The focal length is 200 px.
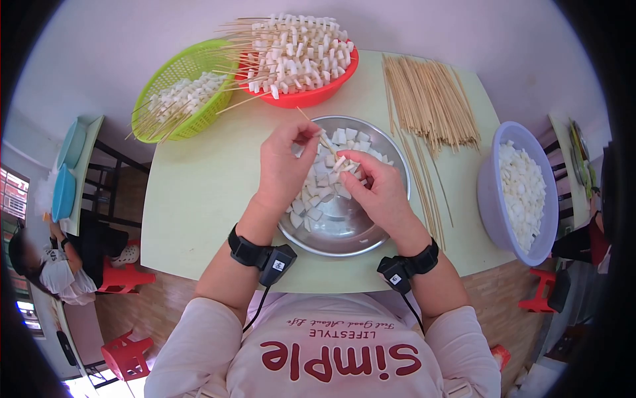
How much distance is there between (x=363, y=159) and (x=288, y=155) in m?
0.10

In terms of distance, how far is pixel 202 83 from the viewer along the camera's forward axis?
0.36 m

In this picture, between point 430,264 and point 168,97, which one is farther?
point 168,97

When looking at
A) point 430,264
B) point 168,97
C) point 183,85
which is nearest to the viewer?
point 430,264

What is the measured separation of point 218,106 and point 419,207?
0.46 metres

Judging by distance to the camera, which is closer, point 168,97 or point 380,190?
point 380,190

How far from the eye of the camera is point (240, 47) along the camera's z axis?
0.36m

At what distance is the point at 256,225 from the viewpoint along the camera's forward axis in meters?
0.27

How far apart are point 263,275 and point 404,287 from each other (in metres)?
0.22

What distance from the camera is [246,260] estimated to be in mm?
271

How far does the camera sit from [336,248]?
1.023 ft

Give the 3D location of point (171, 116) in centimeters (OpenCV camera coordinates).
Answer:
(-29.2, -16.4, 34.4)

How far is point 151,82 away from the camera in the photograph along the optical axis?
35.9 centimetres

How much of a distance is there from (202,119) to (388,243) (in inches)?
16.84

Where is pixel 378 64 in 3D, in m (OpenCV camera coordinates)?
(0.188, -0.336, 0.430)

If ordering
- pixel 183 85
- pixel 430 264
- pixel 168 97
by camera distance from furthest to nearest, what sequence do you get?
1. pixel 183 85
2. pixel 168 97
3. pixel 430 264

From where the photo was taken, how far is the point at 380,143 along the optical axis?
0.36 meters

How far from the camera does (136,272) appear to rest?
0.85 metres

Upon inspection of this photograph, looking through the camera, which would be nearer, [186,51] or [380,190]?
[380,190]

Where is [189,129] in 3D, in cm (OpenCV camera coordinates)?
(-24.8, -13.3, 36.4)

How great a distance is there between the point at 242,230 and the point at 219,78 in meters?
0.35

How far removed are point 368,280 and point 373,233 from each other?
8.4cm

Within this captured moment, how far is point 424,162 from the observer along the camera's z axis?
35.7cm
